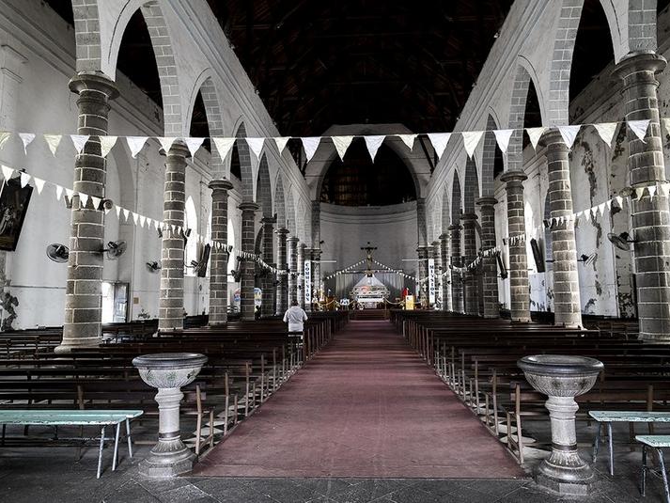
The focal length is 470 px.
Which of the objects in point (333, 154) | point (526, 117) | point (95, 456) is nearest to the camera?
point (95, 456)

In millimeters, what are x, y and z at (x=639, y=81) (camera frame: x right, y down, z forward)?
(5350, -2988, 8070)

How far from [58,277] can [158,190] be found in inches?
292

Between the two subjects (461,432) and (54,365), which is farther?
(54,365)

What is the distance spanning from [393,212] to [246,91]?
2315 centimetres

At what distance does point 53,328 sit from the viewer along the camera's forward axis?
41.6ft

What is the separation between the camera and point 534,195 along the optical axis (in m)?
23.8

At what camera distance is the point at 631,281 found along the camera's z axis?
1604 cm

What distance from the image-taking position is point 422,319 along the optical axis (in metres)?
15.3

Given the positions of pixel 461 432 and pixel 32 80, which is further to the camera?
pixel 32 80

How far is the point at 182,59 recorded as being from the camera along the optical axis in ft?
40.3

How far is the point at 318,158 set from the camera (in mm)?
35594

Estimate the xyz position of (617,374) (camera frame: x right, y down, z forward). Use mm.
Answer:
(3181, 1384, 5170)

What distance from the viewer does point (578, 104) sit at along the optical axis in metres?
18.9

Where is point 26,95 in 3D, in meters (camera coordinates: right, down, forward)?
(-8.45, -4.28, 12.92)

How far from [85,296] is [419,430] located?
6.32 metres

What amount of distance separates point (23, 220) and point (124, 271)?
6.48 m

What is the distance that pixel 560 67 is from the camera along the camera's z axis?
36.7 ft

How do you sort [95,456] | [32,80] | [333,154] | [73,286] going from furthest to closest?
1. [333,154]
2. [32,80]
3. [73,286]
4. [95,456]

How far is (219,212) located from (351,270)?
24708 mm

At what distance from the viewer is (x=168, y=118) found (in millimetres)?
12329

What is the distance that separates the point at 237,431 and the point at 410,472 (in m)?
2.28

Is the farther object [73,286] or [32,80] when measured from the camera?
[32,80]
